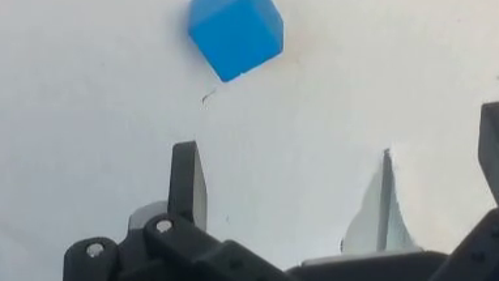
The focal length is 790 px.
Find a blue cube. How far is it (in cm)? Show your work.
Location: (237, 21)
Edge pixels: (197, 48), (273, 3)
Size in pixels = √((273 − 197)² + (48 − 3)²) = 88 px
Physical size ≈ 6.6 cm
Depth = focal length × physical size / size in pixels = 790 × 6.6 / 88 = 59.2 cm
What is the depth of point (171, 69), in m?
0.624
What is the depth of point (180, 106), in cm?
64.5
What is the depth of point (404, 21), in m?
0.587
